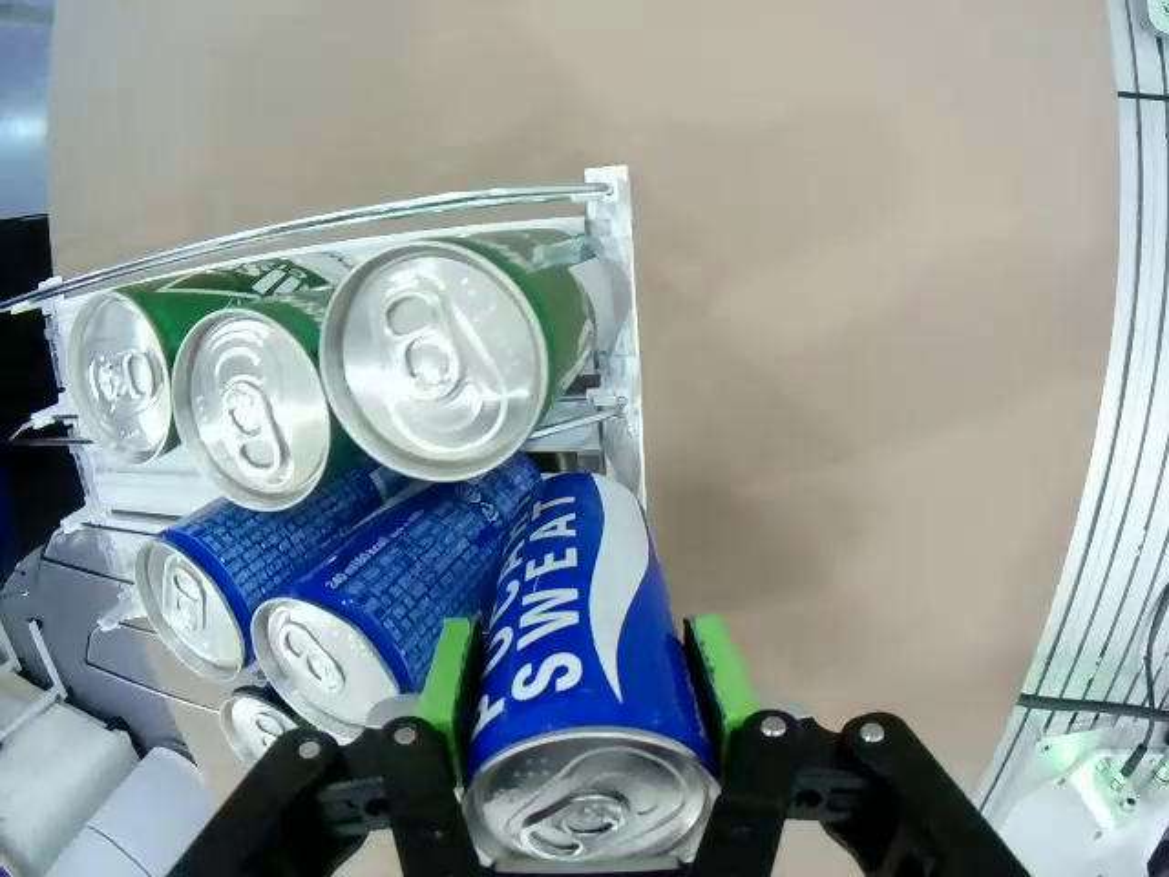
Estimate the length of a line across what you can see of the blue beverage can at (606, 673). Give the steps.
True size ≈ 4.2 cm
Edge pixels: (483, 673), (687, 673)
Size in the image = 687 − 483 = 204 px
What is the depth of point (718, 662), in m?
0.127
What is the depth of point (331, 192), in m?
0.269
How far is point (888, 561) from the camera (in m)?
0.283
